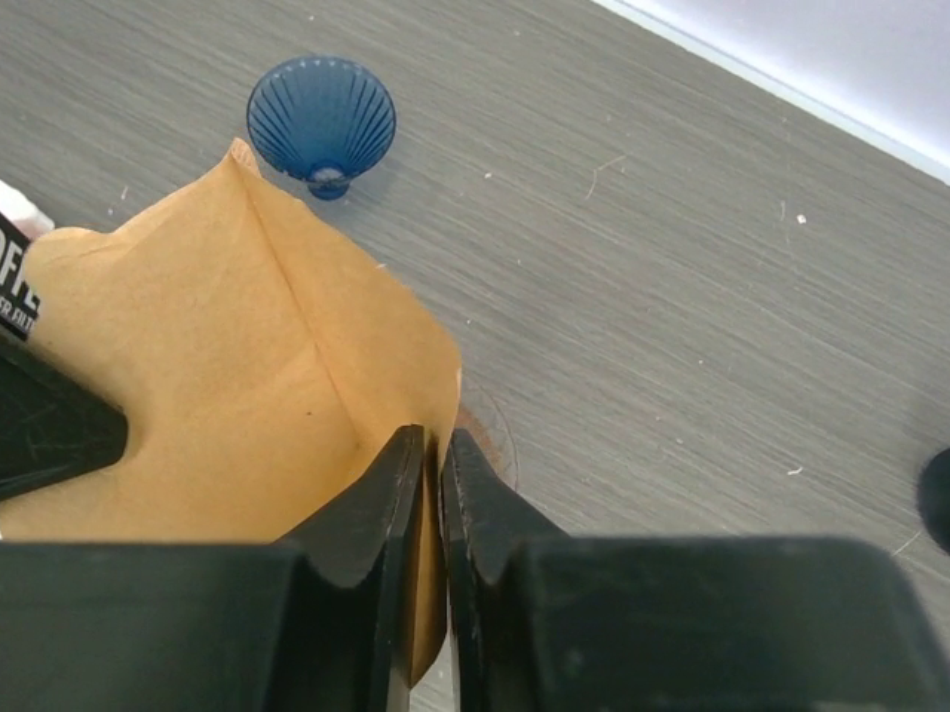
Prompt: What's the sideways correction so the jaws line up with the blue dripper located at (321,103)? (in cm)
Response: 7.8 centimetres left

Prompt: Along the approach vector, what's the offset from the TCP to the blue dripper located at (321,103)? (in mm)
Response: 334 millimetres

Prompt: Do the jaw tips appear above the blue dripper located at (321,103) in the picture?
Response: no

